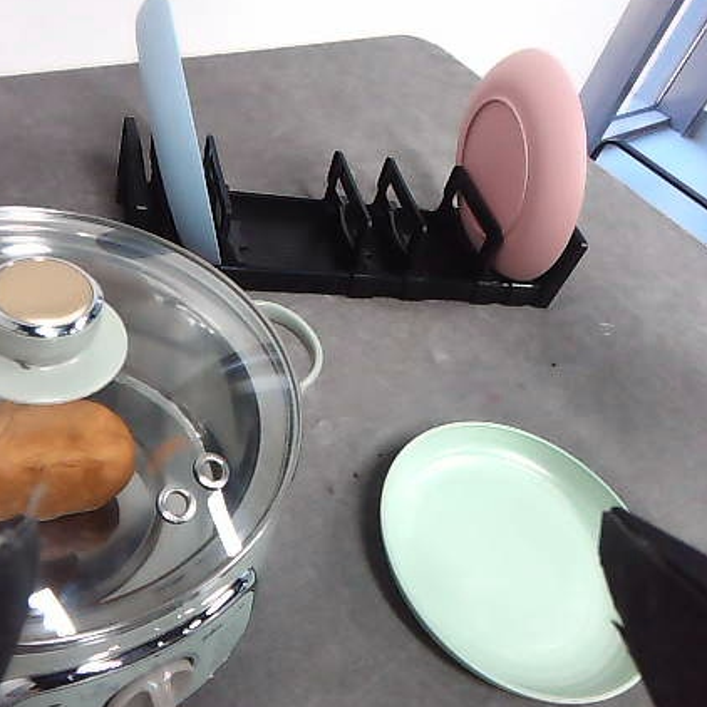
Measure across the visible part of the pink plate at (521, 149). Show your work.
Actual size ≈ 19.3 cm
Edges: (521, 51), (521, 278)
Apparent size = 278 − 51 = 227 px
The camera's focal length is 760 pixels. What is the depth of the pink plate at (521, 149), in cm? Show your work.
Distance = focal length × actual size ÷ apparent size = 760 × 19.3 ÷ 227 = 64.6 cm
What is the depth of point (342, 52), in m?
1.03
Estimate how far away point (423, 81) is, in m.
1.04
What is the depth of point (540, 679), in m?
0.47
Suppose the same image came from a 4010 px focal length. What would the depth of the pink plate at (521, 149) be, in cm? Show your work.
Distance = focal length × actual size ÷ apparent size = 4010 × 19.3 ÷ 227 = 340.9 cm
